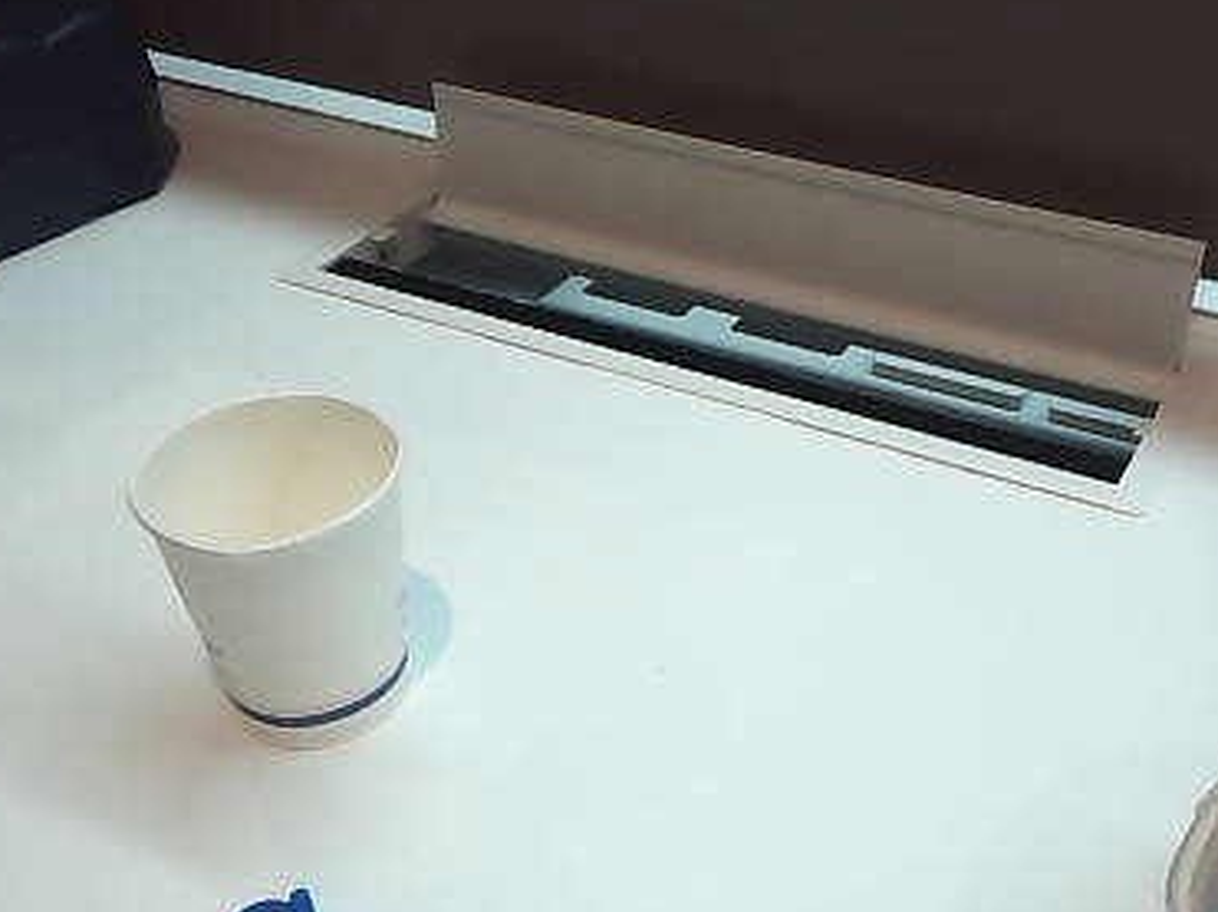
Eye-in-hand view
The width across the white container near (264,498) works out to 2.4 inches.
